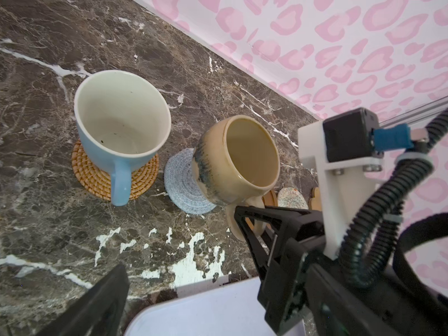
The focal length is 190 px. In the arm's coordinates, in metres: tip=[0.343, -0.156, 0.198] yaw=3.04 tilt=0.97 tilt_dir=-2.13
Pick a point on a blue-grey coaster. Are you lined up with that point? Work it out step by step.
Blue-grey coaster: pixel (183, 186)
Spot straight below the gripper: (134, 258)
Error right in the image ≈ 0.060 m
Error up in the image ≈ 0.096 m
Image right, in the arm's axes = (cos(yaw), sin(yaw)) = (cos(3.04), sin(3.04)) = (-0.995, 0.101)
Image up, in the arm's axes = (-sin(yaw), cos(yaw)) = (-0.101, -0.995)
Move = error right * image right + error up * image up = 0.060 * (-0.995, 0.101) + 0.096 * (-0.101, -0.995) = (-0.069, -0.089) m
Goal = tip + move = (0.343, -0.156) + (-0.069, -0.089) = (0.274, -0.245) m
Length of the move = sqrt((-0.069)^2 + (-0.089)^2) = 0.113 m
Lined up (within 0.02 m)? 0.113 >= 0.02, so no
